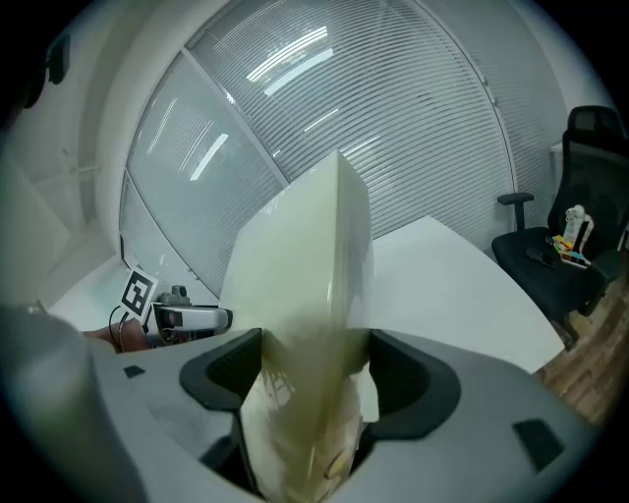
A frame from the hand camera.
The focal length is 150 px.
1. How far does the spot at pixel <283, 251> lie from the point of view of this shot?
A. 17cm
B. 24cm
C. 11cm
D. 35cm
C
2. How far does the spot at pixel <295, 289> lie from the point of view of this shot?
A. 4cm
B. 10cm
B
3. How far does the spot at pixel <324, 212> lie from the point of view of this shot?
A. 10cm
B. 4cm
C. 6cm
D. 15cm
A
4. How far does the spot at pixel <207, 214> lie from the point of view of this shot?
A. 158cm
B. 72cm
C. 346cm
B
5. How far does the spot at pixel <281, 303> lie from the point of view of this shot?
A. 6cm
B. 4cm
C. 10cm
C
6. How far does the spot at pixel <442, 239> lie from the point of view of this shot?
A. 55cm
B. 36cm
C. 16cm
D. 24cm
B
